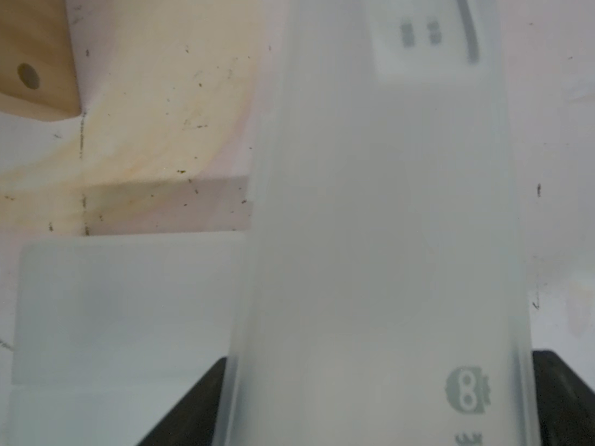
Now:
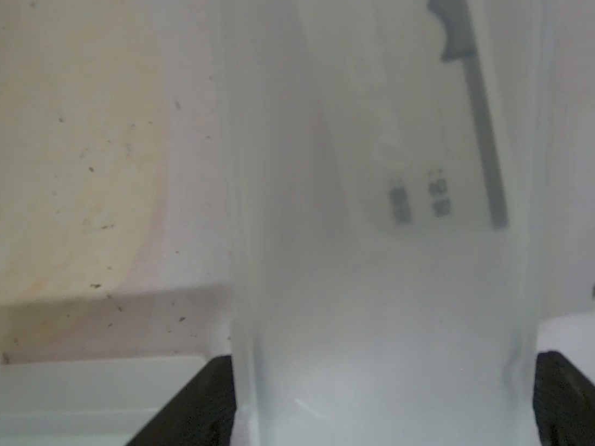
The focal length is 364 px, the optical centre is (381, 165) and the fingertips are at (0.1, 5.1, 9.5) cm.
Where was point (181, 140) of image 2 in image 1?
[267, 70]
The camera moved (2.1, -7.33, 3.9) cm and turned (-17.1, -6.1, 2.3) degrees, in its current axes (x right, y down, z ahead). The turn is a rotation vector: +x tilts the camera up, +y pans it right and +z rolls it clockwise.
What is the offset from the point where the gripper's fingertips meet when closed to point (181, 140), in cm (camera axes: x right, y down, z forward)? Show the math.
Same point in image 1: (267, 70)
Lens distortion: small
Corrected for the turn = (267, 70) rotated by (17.1, 6.1, -2.3) degrees = (290, -50)
Parallax in y = -50 − 140 = -190 px
Pixels from centre = -50 − 165 = -215 px
Depth = (focal length × move down − pixels from centre × move ahead) / parallax = (364 × (-7.33) − (-215) × 3.9) / (-190) = (-2668.12 − (-838.5)) / (-190) = -1829.62 / (-190) = 9.6 cm
Right of the camera = (x − centre x) × depth / focal length = (181 − 381) × 9.6 / 364 = -5.3 cm
Down from the camera = (y − centre y) × depth / focal length = (140 − 165) × 9.6 / 364 = -0.7 cm
From the fingertips = (right, down, depth) − fingertips = (-5.3, -0.7, 9.6) − (0.1, 5.1, 9.5) = (-5.4, -5.8, 0.1) cm
If I closed now, would that point be between the fingertips? no
